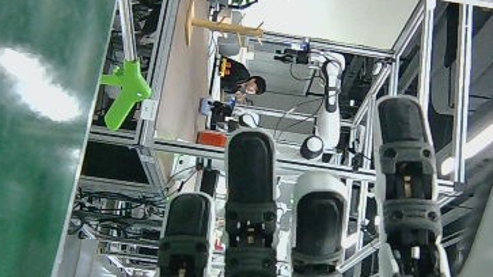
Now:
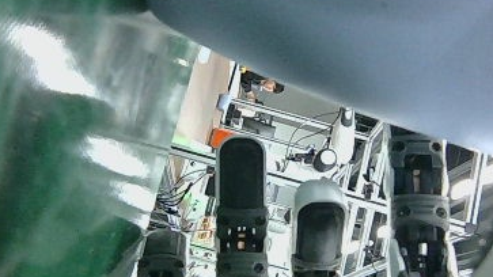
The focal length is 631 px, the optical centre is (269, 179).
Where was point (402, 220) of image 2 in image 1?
moved
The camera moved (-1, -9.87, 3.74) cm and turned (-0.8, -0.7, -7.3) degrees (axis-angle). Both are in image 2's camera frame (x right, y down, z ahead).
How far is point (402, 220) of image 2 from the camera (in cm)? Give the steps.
Match in image 1: it moved, so can't triangulate
Depth ≈ 21.4 cm
